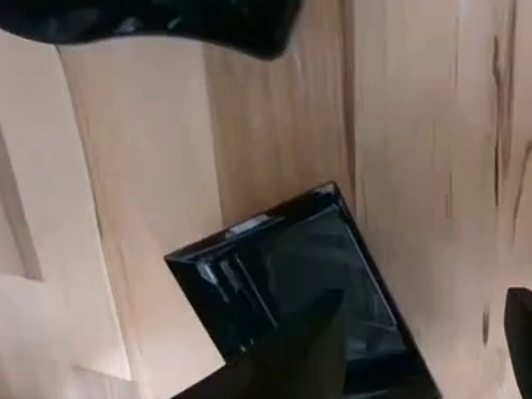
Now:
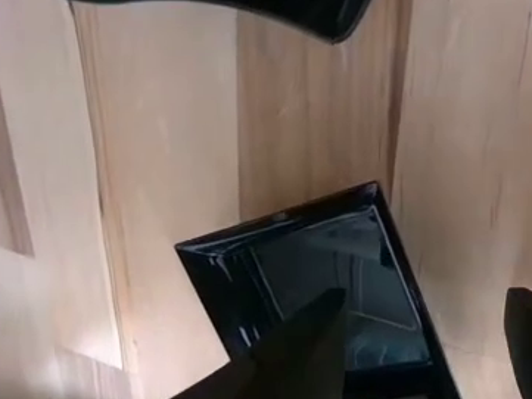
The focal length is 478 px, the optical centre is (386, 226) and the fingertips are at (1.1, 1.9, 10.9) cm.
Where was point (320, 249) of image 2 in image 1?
[298, 251]
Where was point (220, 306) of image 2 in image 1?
[211, 312]
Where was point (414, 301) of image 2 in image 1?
[382, 292]
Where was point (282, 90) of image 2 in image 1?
[248, 106]
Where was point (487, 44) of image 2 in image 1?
[423, 49]
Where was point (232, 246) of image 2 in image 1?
[217, 253]
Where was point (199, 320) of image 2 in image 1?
[197, 327]
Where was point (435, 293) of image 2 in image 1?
[403, 284]
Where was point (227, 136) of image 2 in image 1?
[205, 151]
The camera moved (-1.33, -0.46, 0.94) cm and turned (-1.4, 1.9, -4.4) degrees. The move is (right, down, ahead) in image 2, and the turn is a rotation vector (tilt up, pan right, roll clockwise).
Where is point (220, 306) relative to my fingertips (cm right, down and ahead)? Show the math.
In image 1: (211, 312)
Lens distortion: small
Corrected for the turn = (211, 312) rotated by (1.4, -1.9, 4.4) degrees = (188, 287)
Parallax in x = 188 − 220 = -32 px
Pixels from centre = 188 − 386 = -198 px
Depth = (focal length × move right − pixels from centre × move ahead) / parallax = (478 × (-1.33) − (-198) × 0.94) / (-32) = (-635.74 − (-186.12)) / (-32) = -449.62 / (-32) = 14.1 cm
Right of the camera = (x − centre x) × depth / focal length = (220 − 386) × 14.1 / 478 = -4.9 cm
Down from the camera = (y − centre y) × depth / focal length = (306 − 226) × 14.1 / 478 = 2.4 cm
From the fingertips = (right, down, depth) − fingertips = (-4.9, 2.4, 14.1) − (1.1, 1.9, 10.9) = (-6.0, 0.5, 3.2) cm
Between the fingers? no
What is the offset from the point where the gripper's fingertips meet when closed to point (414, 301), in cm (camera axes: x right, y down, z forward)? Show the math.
In image 1: (382, 292)
Lens distortion: small
Corrected for the turn = (382, 292) rotated by (1.4, -1.9, 4.4) degrees = (362, 279)
Parallax in x = 362 − 414 = -52 px
Pixels from centre = 362 − 386 = -24 px
Depth = (focal length × move right − pixels from centre × move ahead) / parallax = (478 × (-1.33) − (-24) × 0.94) / (-52) = (-635.74 − (-22.56)) / (-52) = -613.18 / (-52) = 11.8 cm
Right of the camera = (x − centre x) × depth / focal length = (414 − 386) × 11.8 / 478 = 0.7 cm
Down from the camera = (y − centre y) × depth / focal length = (301 − 226) × 11.8 / 478 = 1.9 cm
From the fingertips = (right, down, depth) − fingertips = (0.7, 1.9, 11.8) − (1.1, 1.9, 10.9) = (-0.4, 0.0, 0.9) cm
Between the fingers? maybe
